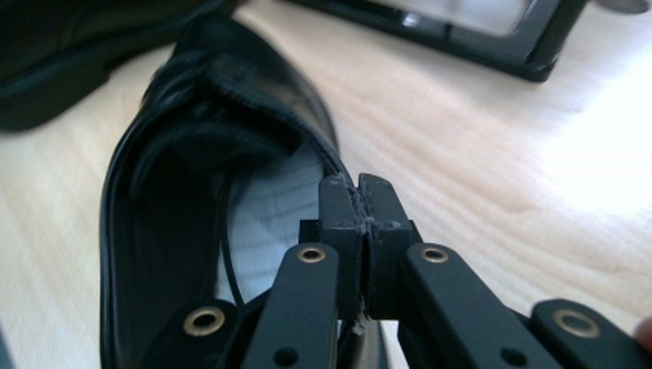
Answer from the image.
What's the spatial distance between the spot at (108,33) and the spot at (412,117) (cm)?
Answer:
24.3 cm
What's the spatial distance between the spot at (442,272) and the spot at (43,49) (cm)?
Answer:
30.2 cm
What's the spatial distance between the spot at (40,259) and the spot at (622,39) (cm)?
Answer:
44.9 cm
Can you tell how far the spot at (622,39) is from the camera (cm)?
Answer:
26.6 cm
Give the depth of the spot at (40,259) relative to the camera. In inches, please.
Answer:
8.1 in
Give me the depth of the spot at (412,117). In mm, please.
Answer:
236 mm
